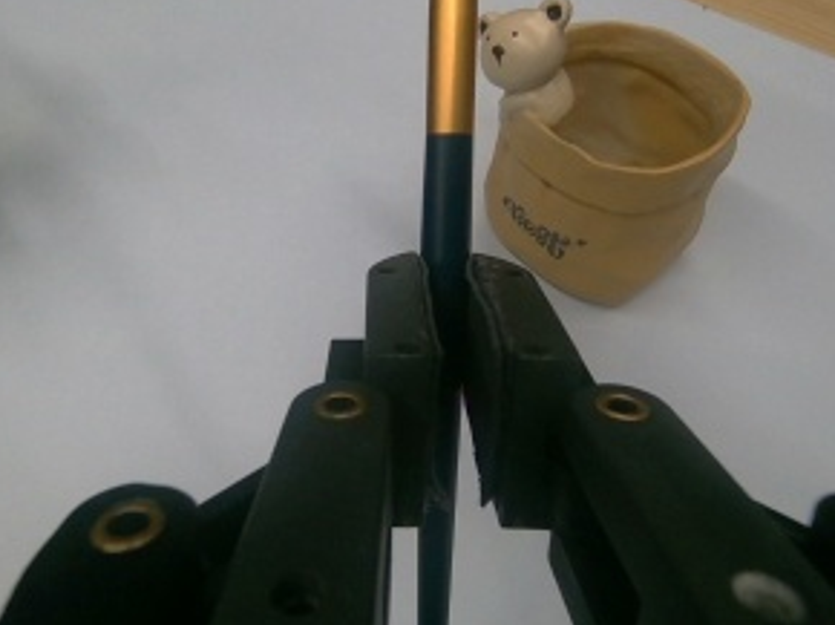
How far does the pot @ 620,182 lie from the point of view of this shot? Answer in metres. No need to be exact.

The pot @ 620,182 sits about 0.19 metres away.

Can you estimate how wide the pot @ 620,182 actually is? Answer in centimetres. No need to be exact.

Somewhere near 7 centimetres.

